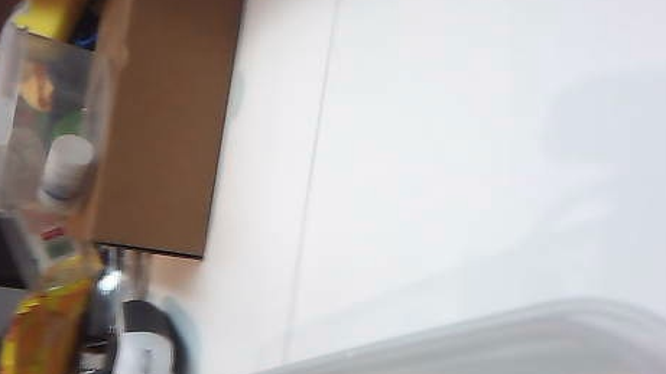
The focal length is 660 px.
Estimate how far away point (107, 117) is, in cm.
51.4
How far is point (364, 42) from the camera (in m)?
0.36
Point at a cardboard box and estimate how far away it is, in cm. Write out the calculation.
Pixel: (172, 13)
Endpoints: (113, 94), (224, 111)
Span in pixels = √((224 − 113)² + (111 − 94)²) = 112 px
Actual span ≈ 9.0 cm
Depth = focal length × actual span / span in pixels = 660 × 9.0 / 112 = 53.0 cm
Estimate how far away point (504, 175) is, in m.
0.24
